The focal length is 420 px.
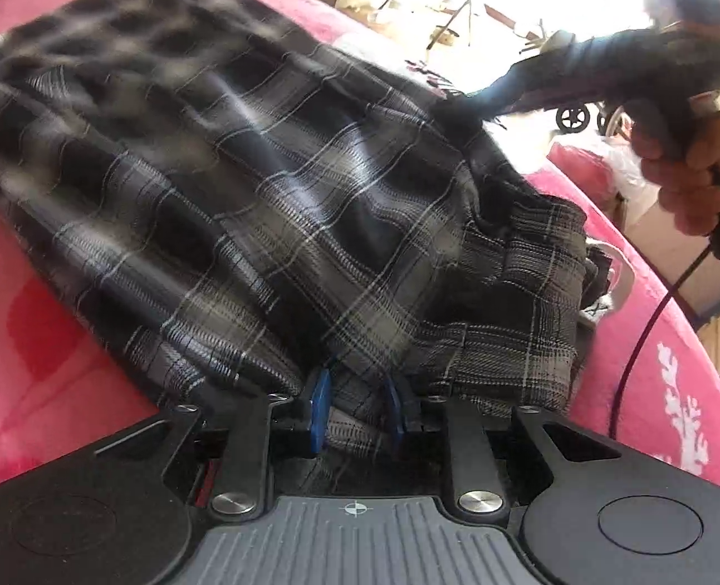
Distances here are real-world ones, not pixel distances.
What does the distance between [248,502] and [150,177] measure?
0.15m

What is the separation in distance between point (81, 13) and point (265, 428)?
14.57 inches

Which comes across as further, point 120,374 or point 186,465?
point 120,374

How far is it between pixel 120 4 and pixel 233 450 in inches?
14.67

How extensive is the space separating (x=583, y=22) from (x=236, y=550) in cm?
275.4

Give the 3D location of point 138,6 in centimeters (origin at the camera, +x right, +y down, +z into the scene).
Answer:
(-18.4, -23.7, 25.0)

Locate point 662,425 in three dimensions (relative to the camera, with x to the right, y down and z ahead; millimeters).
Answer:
(191, 85, 203)

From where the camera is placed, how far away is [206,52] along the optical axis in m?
0.23

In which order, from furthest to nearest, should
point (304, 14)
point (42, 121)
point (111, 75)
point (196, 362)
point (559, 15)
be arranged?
point (559, 15) → point (304, 14) → point (111, 75) → point (42, 121) → point (196, 362)

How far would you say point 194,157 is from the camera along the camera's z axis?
0.17m

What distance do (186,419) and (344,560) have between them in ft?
0.17

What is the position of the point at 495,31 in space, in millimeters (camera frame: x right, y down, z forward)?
(776, -1479, 1946)

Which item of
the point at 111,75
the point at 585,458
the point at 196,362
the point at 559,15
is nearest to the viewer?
the point at 585,458

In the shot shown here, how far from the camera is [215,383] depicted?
132mm

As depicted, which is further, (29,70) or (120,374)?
(29,70)

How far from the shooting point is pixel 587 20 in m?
1.80

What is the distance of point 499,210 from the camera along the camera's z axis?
199 mm

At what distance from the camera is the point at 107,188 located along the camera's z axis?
0.16 meters

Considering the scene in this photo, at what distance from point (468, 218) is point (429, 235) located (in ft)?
0.09

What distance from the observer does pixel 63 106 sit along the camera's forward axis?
17.7cm

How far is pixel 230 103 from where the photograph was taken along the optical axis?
0.20 meters

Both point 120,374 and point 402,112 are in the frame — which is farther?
point 402,112

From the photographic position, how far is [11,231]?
153mm
